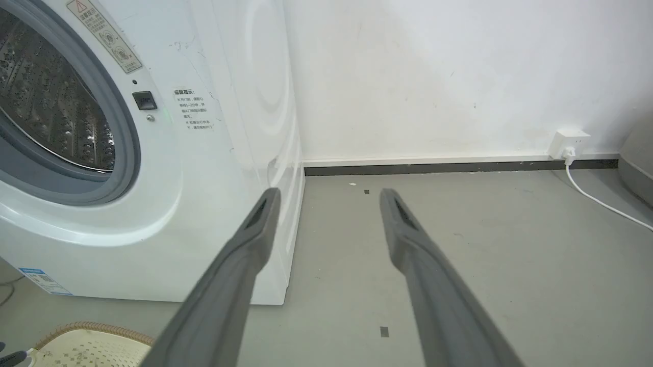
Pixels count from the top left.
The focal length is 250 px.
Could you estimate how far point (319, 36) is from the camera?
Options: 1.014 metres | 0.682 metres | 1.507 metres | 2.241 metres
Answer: 0.682 metres
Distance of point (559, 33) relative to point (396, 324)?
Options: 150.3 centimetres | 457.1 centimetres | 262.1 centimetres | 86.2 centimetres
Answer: 86.2 centimetres
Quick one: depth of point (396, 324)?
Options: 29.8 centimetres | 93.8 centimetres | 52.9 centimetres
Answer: 52.9 centimetres
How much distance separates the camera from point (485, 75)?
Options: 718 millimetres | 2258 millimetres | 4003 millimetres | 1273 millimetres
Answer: 718 millimetres
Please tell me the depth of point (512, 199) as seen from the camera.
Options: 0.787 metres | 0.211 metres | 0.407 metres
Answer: 0.787 metres
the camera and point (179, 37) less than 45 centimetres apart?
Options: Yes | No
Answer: Yes
